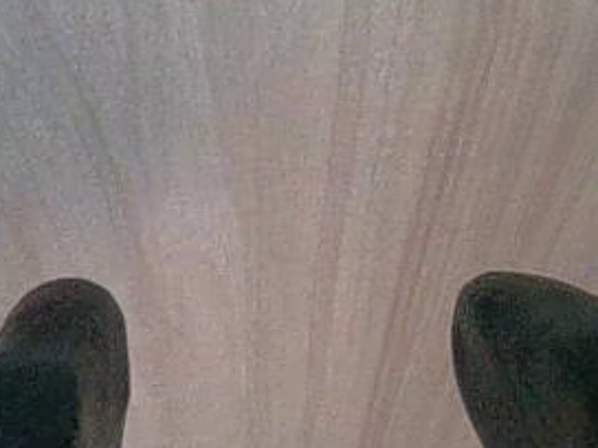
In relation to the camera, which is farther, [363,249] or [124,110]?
[363,249]

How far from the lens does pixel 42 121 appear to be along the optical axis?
0.154 metres

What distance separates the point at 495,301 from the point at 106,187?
101 mm

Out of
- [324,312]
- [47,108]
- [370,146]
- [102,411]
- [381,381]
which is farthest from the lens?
[381,381]

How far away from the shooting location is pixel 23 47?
14.0 cm

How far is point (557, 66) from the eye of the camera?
0.239m

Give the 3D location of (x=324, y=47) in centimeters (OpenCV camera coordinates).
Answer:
(0.5, -3.6, 18.2)

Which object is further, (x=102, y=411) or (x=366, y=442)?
(x=366, y=442)

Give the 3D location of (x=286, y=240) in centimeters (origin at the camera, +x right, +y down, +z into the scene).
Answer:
(-0.3, 0.5, 22.8)

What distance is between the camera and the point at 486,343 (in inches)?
3.69

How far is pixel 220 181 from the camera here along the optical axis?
0.195 metres

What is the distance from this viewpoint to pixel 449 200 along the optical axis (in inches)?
10.24

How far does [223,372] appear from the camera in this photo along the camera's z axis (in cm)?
26.1

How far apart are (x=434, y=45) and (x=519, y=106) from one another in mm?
49

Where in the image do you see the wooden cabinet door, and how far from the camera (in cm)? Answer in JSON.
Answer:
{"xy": [154, 20], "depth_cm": 15.2}

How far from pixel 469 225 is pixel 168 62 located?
142 mm

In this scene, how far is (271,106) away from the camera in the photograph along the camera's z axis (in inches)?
7.33

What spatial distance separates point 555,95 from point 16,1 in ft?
0.530
